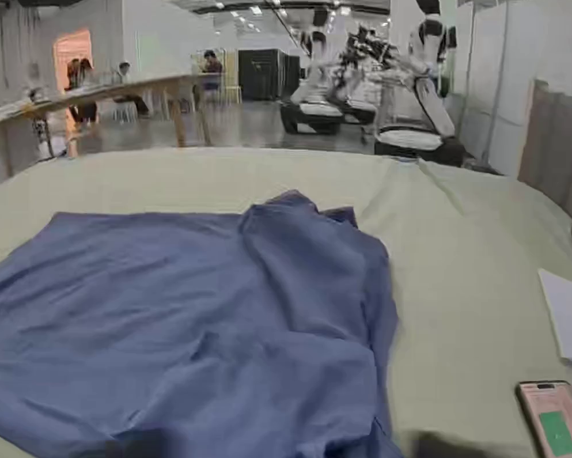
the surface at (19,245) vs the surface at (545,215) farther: surface at (545,215)
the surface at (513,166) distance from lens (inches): 97.7
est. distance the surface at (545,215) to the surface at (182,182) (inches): 35.7
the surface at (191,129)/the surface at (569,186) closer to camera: surface at (569,186)
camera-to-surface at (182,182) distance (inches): 30.6
